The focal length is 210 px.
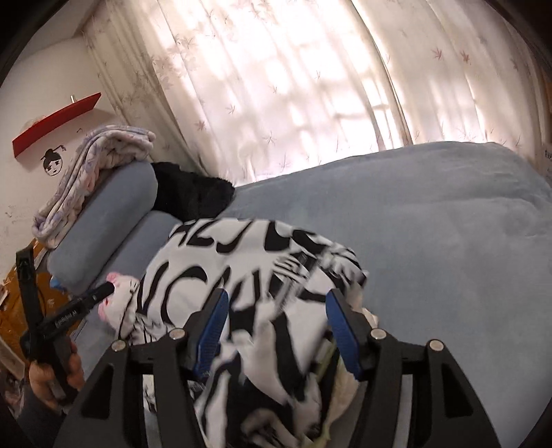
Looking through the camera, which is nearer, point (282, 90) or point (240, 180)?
point (282, 90)

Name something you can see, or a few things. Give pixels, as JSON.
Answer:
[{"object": "garment", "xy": [242, 276]}]

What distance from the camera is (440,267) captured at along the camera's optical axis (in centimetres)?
29.8

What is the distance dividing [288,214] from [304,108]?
1.649 feet

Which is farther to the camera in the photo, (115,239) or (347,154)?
(347,154)

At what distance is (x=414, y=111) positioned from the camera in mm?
604

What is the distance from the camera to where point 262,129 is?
34.83 inches

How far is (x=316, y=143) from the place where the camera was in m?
0.866

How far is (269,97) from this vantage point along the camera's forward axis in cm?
77.4

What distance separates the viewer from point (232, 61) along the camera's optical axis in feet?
2.205

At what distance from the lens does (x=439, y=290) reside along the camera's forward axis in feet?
0.890

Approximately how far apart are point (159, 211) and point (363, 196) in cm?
80.7

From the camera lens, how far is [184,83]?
0.759m

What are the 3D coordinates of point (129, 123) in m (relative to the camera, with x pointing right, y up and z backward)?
(-0.932, 0.719, -0.953)

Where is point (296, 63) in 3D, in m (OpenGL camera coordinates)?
(0.079, 0.708, -0.644)

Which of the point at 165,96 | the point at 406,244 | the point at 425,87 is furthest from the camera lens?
the point at 165,96

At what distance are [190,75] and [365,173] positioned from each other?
0.906m

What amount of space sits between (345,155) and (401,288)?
71.5cm
